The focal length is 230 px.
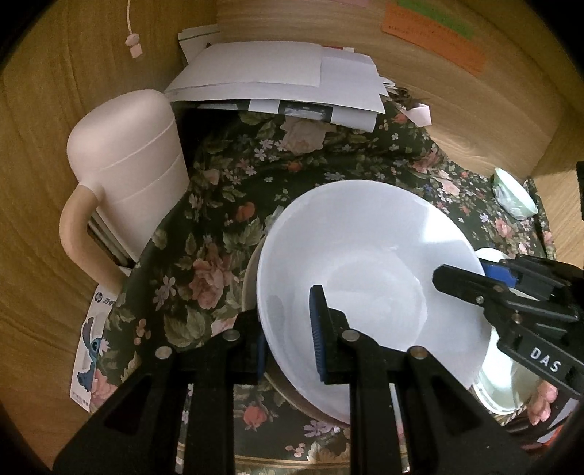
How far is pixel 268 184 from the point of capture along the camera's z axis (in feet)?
0.817

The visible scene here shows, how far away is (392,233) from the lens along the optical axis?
0.144 metres

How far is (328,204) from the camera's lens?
0.426 ft

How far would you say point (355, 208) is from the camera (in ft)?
0.454

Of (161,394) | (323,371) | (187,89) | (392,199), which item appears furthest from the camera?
(187,89)

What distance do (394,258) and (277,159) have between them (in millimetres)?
178

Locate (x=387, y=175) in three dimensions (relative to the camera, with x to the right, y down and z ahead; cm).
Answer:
(13.6, -8.6, 29.3)

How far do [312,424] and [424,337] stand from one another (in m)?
0.100

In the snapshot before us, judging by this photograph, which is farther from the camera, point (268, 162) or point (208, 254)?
point (268, 162)

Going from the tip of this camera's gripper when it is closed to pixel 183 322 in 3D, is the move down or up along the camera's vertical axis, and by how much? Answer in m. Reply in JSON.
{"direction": "down", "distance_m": 0.037}

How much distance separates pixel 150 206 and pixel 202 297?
9.2 cm

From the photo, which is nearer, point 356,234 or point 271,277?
point 271,277

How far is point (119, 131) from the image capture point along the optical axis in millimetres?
84

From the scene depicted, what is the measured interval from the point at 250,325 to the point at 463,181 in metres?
0.473

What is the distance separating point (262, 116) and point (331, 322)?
207 mm

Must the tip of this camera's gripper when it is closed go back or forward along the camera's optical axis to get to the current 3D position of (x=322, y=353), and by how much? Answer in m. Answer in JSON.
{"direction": "back", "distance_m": 0.058}

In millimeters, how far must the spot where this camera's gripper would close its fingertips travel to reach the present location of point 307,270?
17

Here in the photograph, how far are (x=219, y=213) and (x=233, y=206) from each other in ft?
0.064

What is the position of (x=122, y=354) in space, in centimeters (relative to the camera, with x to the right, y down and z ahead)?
(-10.7, 7.4, 9.5)

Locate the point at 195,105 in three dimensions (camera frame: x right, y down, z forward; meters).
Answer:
(-0.089, -0.119, 0.167)

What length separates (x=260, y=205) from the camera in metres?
0.232

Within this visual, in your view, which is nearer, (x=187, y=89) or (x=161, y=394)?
(x=161, y=394)

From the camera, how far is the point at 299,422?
11.9cm

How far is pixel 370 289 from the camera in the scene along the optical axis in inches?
5.23

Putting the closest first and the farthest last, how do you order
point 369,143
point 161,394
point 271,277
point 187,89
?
1. point 161,394
2. point 271,277
3. point 187,89
4. point 369,143

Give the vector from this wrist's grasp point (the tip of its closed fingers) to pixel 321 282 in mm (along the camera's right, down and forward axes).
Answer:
(18, -7, 1)

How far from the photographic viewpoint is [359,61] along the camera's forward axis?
189 mm
